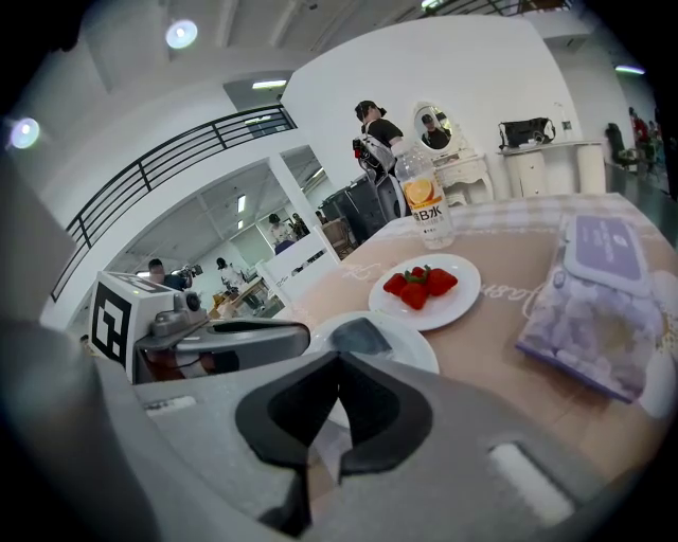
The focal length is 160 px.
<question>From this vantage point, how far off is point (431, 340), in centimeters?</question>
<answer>roughly 14.0 centimeters</answer>
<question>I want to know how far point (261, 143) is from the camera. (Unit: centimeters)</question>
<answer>roughly 225.1 centimeters</answer>
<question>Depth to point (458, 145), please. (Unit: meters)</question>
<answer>roughly 1.375 meters</answer>
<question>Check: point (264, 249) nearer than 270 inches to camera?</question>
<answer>yes</answer>
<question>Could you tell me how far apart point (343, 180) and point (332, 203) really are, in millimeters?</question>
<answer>roughly 616 millimeters</answer>
